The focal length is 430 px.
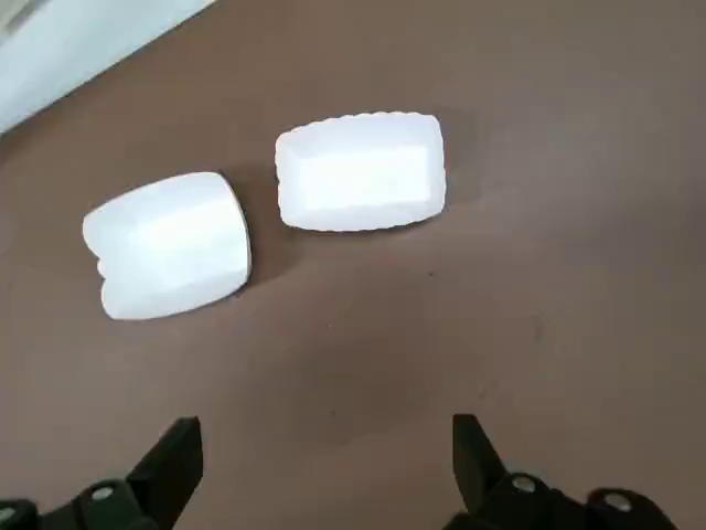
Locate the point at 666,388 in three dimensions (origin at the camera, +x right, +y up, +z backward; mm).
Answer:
(248, -96, -336)

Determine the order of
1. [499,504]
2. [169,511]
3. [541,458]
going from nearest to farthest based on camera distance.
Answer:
1. [499,504]
2. [169,511]
3. [541,458]

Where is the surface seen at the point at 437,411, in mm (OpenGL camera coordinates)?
(72, -126, -371)

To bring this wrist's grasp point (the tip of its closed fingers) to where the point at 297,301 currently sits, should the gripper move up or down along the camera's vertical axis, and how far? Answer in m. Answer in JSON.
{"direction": "up", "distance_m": 0.023}

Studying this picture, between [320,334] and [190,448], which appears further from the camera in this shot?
[320,334]

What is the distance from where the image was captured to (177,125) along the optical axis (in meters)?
0.394

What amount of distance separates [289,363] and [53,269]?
0.264 m

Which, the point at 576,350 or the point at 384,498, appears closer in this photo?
the point at 576,350

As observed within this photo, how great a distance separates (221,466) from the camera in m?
0.416

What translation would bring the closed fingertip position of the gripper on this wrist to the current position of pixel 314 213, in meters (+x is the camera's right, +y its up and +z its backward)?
(-0.022, 0.096, -0.176)

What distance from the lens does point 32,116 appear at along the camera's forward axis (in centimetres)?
42.0

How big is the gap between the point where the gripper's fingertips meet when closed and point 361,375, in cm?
23.0

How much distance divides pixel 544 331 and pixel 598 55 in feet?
0.717

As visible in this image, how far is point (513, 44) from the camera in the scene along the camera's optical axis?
33.5 cm

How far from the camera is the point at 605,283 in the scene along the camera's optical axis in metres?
0.337

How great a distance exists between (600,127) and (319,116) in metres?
0.226

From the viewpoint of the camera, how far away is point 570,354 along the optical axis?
0.347 metres

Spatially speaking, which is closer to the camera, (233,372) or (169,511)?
(169,511)

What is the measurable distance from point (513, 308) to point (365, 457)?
0.188 metres

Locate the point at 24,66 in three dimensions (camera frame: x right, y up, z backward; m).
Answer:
(-0.324, 0.197, -0.417)

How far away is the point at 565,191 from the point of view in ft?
1.105

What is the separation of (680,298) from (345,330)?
0.267 metres

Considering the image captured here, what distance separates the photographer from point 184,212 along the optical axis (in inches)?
14.05

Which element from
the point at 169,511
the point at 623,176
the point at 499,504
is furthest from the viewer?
the point at 623,176

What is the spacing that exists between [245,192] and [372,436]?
249 mm

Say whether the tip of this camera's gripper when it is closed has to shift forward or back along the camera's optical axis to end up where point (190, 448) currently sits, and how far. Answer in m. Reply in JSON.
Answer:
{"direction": "back", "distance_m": 0.025}

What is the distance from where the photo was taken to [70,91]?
16.16 inches
